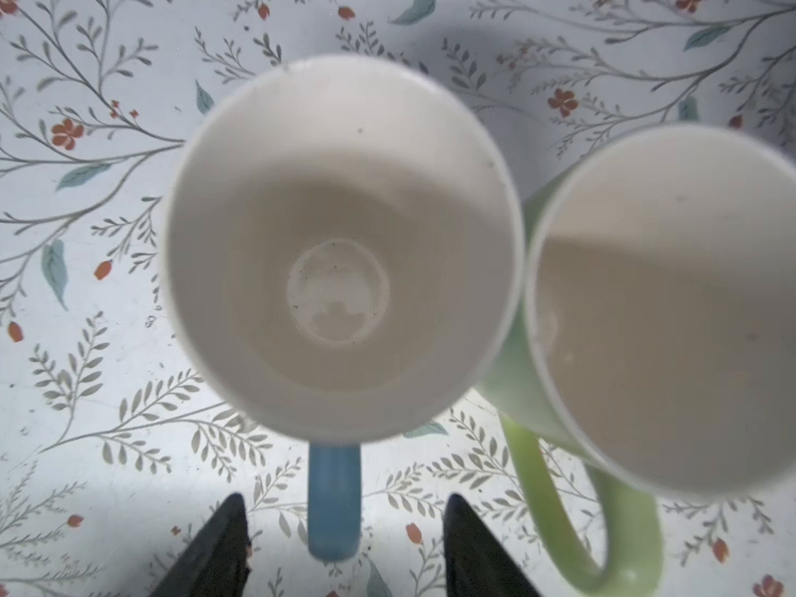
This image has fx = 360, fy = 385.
1. A rangefinder aimed at the white mug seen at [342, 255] accidentally measured the handle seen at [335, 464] instead. Is the resulting reading for the white mug too high or too low?
a) too low
b) too high
a) too low
2. Would the white mug need a longer hook than the handle to pull it in to the camera?
a) yes
b) no
a) yes
